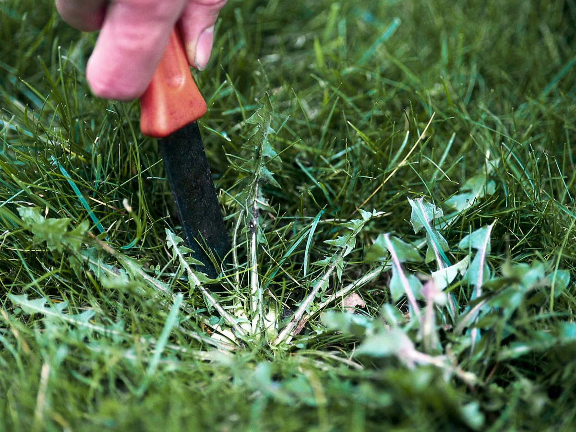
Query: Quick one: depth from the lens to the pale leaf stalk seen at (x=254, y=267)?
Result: Approximately 345 millimetres.
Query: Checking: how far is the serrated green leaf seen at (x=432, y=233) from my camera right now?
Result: The camera is 346 millimetres from the serrated green leaf seen at (x=432, y=233).
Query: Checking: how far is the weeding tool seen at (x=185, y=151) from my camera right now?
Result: The depth is 325 millimetres.
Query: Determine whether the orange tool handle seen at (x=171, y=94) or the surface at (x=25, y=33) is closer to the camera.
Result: It looks like the orange tool handle seen at (x=171, y=94) is nearer.
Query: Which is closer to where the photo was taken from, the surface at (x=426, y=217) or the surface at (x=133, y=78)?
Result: The closer one is the surface at (x=133, y=78).
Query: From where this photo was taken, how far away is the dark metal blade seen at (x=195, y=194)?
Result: Approximately 335 millimetres.
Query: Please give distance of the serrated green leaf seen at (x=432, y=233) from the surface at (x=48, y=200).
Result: About 171 millimetres.
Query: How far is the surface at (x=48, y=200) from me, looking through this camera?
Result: About 357 millimetres from the camera.
